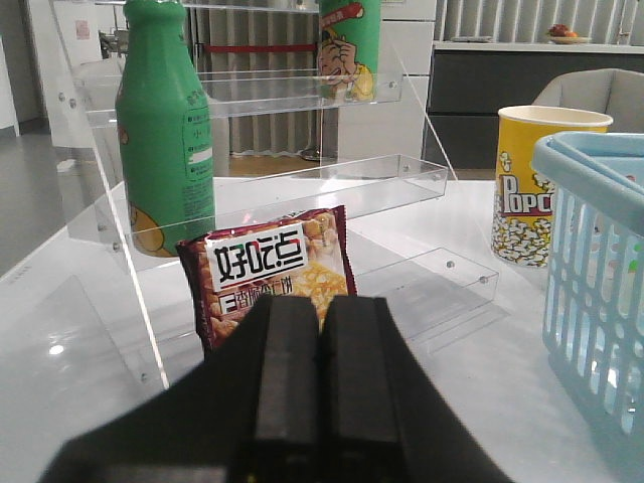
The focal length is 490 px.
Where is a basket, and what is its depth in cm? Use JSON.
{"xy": [594, 321], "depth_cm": 34.2}
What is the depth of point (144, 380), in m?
0.396
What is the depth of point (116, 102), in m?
0.357
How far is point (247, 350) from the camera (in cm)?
9.1
